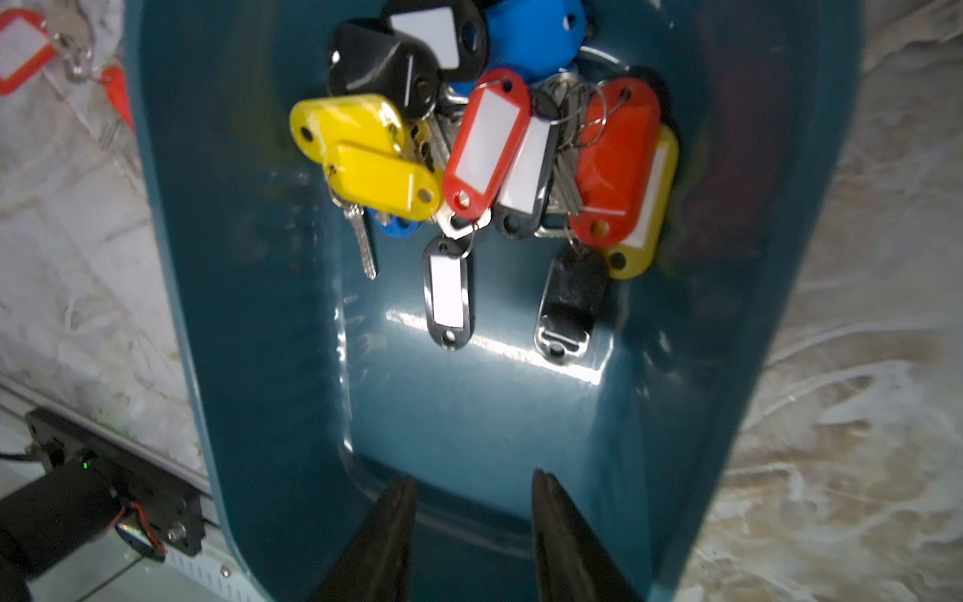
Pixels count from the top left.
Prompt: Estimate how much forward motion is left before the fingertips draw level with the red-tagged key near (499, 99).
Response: 6.3cm

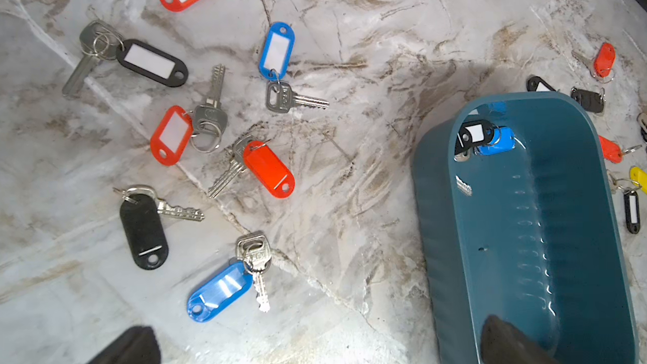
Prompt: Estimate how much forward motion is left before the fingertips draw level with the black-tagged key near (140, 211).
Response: 12.2cm

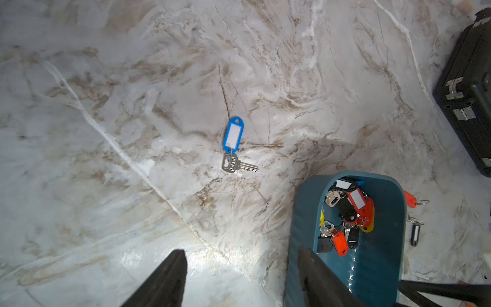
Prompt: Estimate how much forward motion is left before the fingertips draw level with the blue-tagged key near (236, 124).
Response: 16.4cm

